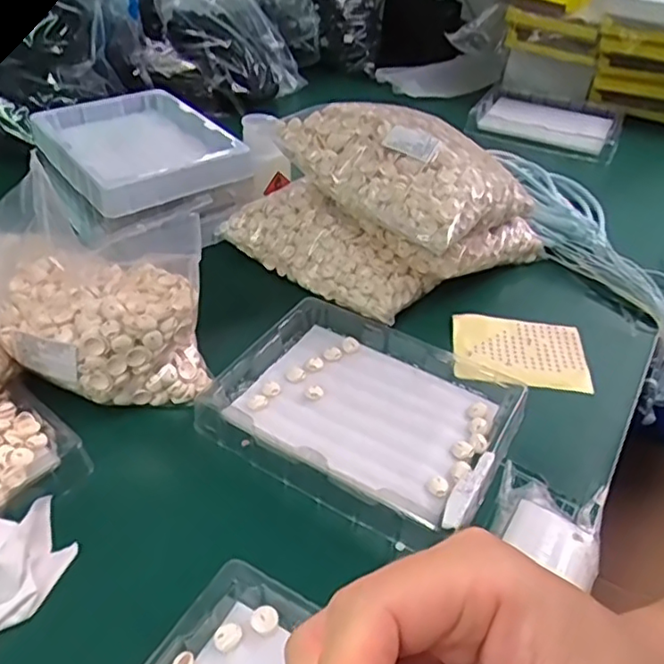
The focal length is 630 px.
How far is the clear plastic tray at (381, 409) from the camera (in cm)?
51.0
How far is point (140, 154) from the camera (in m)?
0.713
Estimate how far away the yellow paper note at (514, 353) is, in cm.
58.5
